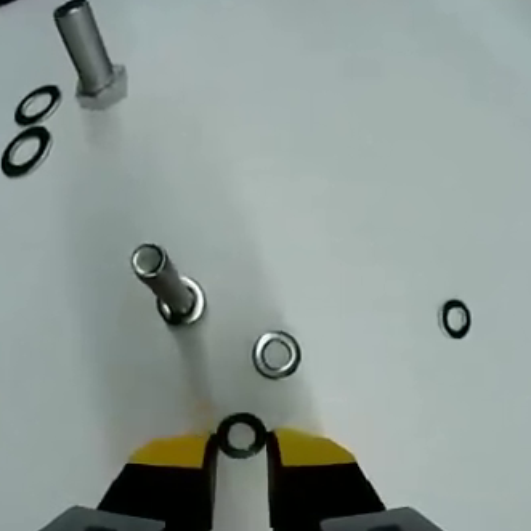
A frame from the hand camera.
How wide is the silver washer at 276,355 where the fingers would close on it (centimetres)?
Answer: 2.0 cm
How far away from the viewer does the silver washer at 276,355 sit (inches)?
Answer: 5.3 in
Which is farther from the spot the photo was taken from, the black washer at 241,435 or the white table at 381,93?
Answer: The white table
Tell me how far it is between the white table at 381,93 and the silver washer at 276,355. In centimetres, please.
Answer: 16.8 cm
